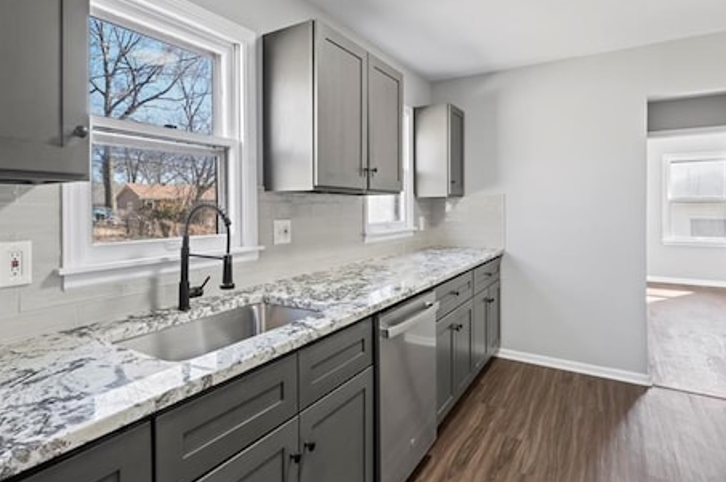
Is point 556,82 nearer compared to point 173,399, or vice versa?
point 173,399

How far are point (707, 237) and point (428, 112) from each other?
230 inches

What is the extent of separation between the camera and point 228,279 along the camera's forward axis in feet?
5.45

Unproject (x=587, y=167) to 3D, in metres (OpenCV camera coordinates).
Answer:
(1.77, -0.59, 3.50)

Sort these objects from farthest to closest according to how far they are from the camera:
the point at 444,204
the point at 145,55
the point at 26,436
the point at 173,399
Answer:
the point at 444,204, the point at 145,55, the point at 173,399, the point at 26,436

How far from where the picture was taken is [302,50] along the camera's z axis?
6.63 feet

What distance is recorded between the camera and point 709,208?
6.89 m

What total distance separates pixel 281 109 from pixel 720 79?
3.05m

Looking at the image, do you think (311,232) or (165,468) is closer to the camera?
(165,468)

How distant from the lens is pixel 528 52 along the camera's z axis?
3.36 metres

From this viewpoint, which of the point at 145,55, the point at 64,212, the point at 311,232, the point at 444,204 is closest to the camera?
the point at 64,212

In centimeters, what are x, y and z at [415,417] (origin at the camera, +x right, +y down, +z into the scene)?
(25, 85, 215)

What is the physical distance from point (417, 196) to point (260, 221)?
1.93 metres

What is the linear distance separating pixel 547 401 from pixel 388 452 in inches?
64.4

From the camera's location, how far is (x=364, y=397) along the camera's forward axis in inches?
67.8

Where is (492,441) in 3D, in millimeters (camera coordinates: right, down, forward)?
(730, 1134, 2537)

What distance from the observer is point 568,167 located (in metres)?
3.57

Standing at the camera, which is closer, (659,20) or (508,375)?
(659,20)

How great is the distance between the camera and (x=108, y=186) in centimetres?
155

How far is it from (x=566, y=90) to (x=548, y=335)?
2014mm

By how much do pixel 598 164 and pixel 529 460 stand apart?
2.29 meters

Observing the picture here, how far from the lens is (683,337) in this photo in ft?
14.7

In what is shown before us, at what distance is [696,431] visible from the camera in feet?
8.83
